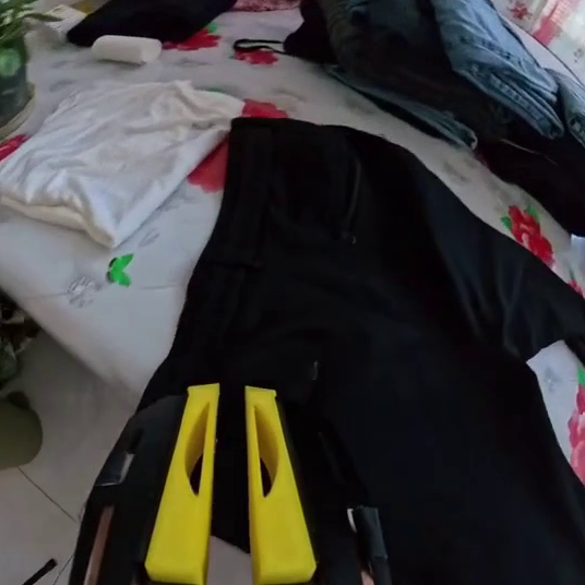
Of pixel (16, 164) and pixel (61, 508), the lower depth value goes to pixel (16, 164).
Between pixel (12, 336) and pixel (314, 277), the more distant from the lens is pixel (12, 336).
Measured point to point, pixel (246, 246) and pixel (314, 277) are 2.9 inches apart.
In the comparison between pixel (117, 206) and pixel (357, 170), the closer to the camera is pixel (117, 206).
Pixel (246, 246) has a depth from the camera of 12.0 inches.
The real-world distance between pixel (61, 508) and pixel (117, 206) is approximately 43.3 inches.
